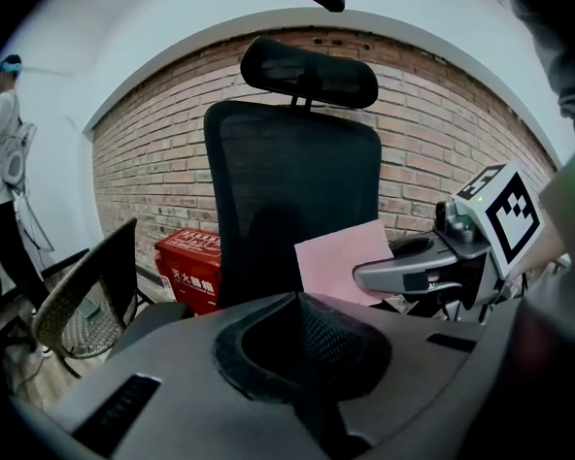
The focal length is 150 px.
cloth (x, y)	(339, 258)
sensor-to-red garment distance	not in view
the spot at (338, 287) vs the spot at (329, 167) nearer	the spot at (338, 287)
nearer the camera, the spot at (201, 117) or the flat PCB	flat PCB not found
